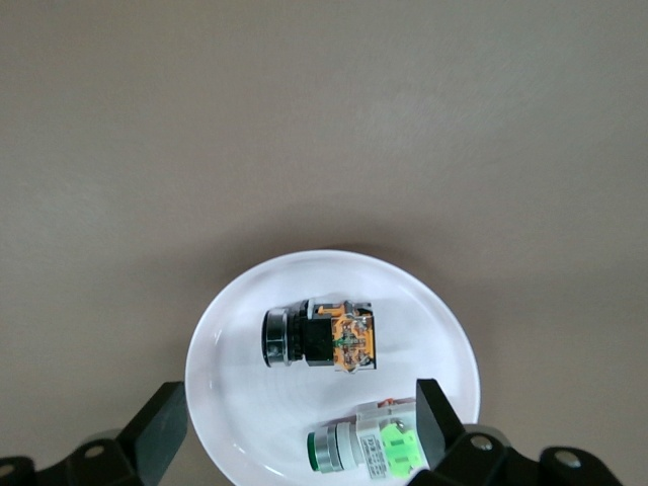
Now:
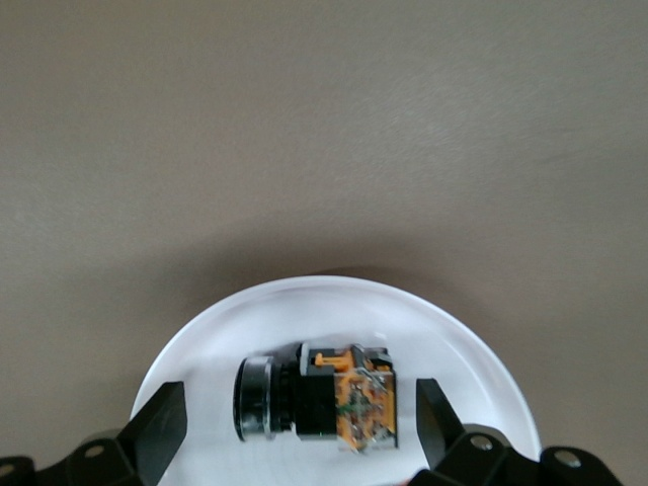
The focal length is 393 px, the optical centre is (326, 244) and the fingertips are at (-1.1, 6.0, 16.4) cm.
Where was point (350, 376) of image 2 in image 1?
[342, 319]
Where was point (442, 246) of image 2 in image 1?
[412, 228]
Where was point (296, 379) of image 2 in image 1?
[305, 322]
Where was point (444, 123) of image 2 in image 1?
[411, 137]
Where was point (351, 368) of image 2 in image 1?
[343, 314]
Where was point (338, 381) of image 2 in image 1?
[334, 323]
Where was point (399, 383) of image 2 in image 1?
[376, 324]
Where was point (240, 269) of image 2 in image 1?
[262, 247]
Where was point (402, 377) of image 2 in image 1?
[379, 321]
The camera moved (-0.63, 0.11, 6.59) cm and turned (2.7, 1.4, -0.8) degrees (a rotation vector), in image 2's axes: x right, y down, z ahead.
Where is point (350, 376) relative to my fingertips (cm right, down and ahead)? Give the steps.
Same point in image 1: (342, 319)
Lens distortion: small
Corrected for the turn = (342, 319) rotated by (-2.7, -1.4, 0.8) degrees = (331, 338)
Shift in y = 338 - 376 = -38 px
Pixels from centre = 338 - 244 = 94 px
Depth = (focal length · move down - pixels from centre · move ahead) / shift = (393 · 0.11 - 94 · 6.59) / (-38) = (43.23 - 619.46) / (-38) = -576.23 / (-38) = 15.2 cm
Right of the camera = (x - centre x) · depth / focal length = (350 - 326) · 15.2 / 393 = 0.9 cm
Down from the camera = (y - centre y) · depth / focal length = (376 - 244) · 15.2 / 393 = 5.1 cm
From the fingertips = (right, down, depth) - fingertips = (0.9, 5.1, 15.2) - (-1.1, 6.0, 16.4) = (2.0, -0.9, -1.2) cm
Is that point where the fingertips would close? maybe
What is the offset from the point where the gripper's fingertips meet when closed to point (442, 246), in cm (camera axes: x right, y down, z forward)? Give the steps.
Same point in image 1: (412, 228)
Lens distortion: small
Corrected for the turn = (412, 228) rotated by (-2.7, -1.4, 0.8) degrees = (402, 248)
Shift in x = 402 - 442 = -40 px
Pixels from centre = 402 - 326 = 76 px
Depth = (focal length · move right - pixels from centre · move ahead) / shift = (393 · (-0.63) - 76 · 6.59) / (-40) = (-247.59 - 500.84) / (-40) = -748.43 / (-40) = 18.7 cm
Right of the camera = (x - centre x) · depth / focal length = (442 - 326) · 18.7 / 393 = 5.5 cm
Down from the camera = (y - centre y) · depth / focal length = (246 - 244) · 18.7 / 393 = 0.1 cm
From the fingertips = (right, down, depth) - fingertips = (5.5, 0.1, 18.7) - (-1.1, 6.0, 16.4) = (6.6, -5.9, 2.3) cm
Is that point where the fingertips would close? no
